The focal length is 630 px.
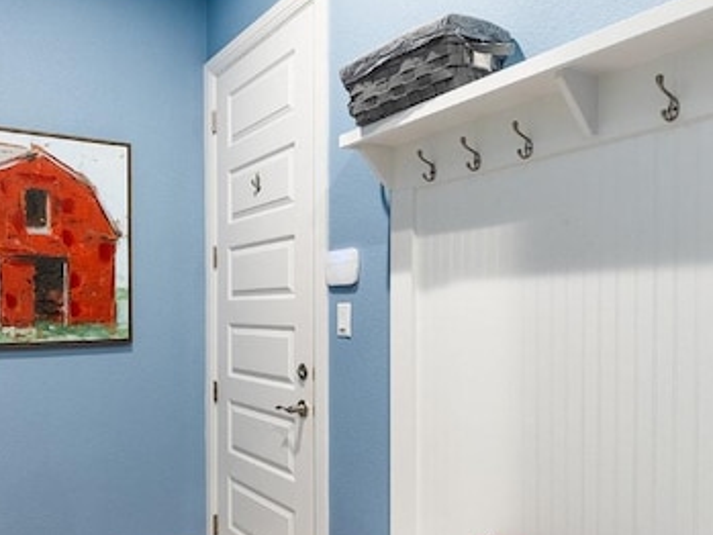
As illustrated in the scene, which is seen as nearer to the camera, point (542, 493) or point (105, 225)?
point (542, 493)

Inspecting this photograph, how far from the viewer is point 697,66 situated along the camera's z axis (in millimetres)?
1211

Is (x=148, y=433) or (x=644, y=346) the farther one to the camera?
(x=148, y=433)

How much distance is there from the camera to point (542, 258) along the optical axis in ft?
4.70

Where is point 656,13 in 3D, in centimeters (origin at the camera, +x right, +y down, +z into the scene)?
(45, -39, 111)

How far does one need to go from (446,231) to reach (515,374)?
1.28 feet

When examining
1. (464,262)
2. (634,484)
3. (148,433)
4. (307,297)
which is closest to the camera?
(634,484)

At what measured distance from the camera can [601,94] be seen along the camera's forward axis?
133 cm

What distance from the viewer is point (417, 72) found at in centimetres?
148

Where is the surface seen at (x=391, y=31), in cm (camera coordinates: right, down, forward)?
(8, -67, 189)

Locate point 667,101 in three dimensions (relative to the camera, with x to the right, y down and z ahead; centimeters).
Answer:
(53, -29, 124)

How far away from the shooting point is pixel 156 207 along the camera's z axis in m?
2.66

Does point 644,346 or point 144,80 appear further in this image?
point 144,80

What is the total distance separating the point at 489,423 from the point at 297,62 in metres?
1.41

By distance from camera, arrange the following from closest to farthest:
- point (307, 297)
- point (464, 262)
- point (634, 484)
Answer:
point (634, 484)
point (464, 262)
point (307, 297)

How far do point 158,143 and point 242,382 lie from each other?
3.63ft

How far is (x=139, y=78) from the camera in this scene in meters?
2.64

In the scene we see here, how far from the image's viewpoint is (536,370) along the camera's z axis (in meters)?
1.44

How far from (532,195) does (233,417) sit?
1630 mm

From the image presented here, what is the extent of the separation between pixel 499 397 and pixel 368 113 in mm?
747

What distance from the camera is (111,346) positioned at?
249cm

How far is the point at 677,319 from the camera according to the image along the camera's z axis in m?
1.22

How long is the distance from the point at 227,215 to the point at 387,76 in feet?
4.22
